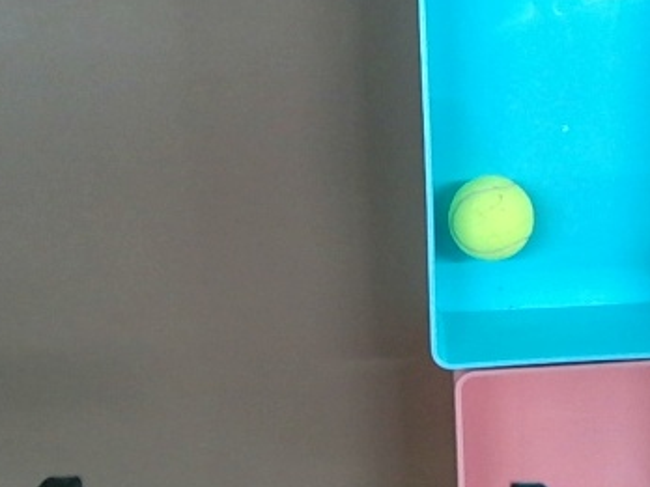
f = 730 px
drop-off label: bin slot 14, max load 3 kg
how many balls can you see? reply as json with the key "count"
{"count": 1}
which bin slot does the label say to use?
slot 14
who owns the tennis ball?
can't tell from the photo
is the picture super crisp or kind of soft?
kind of soft and a bit grainy
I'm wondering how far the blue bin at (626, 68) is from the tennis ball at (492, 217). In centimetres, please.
17.1
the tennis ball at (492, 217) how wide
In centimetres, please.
6.4
